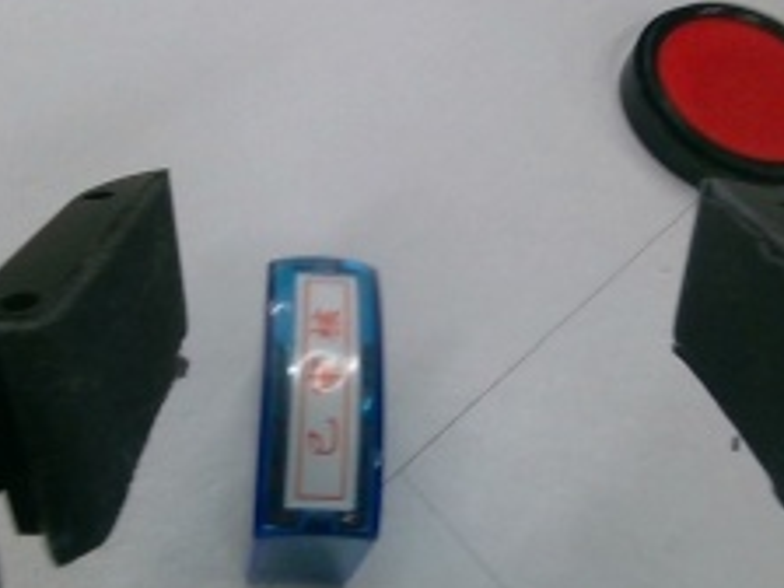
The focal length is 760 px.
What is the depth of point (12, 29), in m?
0.209
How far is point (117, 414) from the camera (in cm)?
8.9
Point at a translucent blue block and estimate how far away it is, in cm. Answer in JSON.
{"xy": [316, 516], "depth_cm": 11.3}
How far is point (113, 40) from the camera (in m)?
0.213
